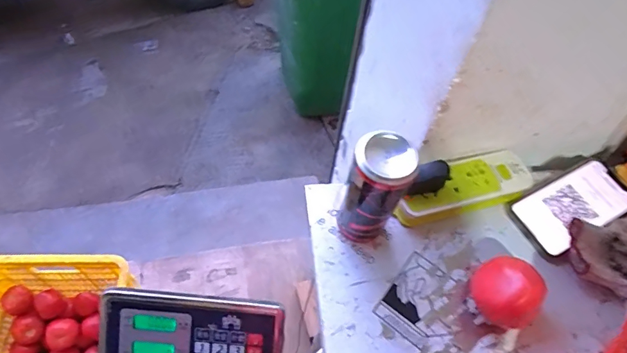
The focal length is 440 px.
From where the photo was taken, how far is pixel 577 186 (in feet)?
1.71

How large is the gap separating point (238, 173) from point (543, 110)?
1.43 meters

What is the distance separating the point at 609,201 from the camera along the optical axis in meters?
0.52

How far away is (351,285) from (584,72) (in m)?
0.31

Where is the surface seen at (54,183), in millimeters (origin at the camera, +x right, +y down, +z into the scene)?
(-1062, 28, 1785)

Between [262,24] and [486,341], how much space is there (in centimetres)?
209.3

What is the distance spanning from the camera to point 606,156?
1.848 feet

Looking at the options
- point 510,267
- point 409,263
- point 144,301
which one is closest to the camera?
point 510,267

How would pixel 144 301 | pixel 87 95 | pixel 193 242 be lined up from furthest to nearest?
pixel 87 95, pixel 193 242, pixel 144 301

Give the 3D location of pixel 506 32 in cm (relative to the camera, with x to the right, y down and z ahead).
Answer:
(15.4, -11.6, 35.7)

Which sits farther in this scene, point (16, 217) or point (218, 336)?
point (16, 217)

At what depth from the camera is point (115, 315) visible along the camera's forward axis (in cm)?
55.0

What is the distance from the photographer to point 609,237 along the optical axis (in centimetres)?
48.0

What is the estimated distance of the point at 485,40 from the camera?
0.36 meters

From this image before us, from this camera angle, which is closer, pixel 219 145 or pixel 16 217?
pixel 16 217

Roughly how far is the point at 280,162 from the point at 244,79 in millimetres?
508

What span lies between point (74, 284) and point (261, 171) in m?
0.92

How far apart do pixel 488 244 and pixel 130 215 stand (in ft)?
4.36

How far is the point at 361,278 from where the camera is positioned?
453 millimetres

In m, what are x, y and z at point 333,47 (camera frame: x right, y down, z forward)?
(0.073, -0.480, 1.636)

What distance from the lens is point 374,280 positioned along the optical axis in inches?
17.83

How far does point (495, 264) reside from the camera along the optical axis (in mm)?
436

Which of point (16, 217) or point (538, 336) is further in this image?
point (16, 217)
